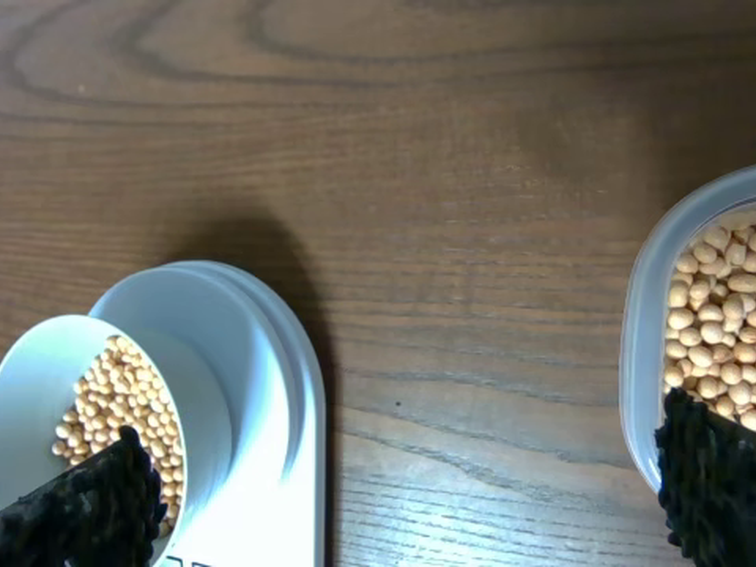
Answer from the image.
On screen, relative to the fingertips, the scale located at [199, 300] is higher.
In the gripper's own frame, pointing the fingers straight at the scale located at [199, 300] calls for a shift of 0.094 m to the left and 0.041 m down.
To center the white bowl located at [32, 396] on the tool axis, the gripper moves 0.174 m to the left and 0.082 m down.
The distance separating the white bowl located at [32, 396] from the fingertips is 0.231 m.
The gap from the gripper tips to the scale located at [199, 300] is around 0.183 m.
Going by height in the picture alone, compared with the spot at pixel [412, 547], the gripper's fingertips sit higher.
